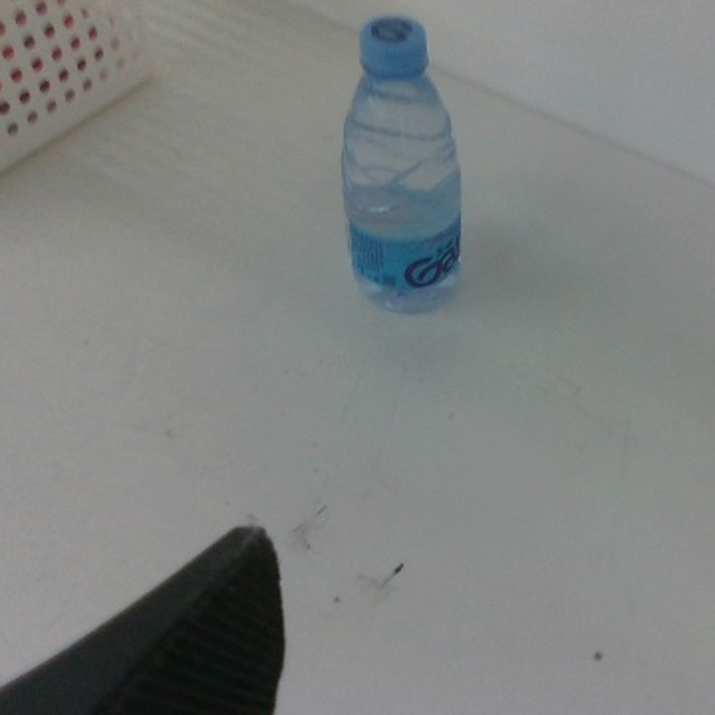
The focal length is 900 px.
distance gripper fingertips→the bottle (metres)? Roughly 0.37 metres
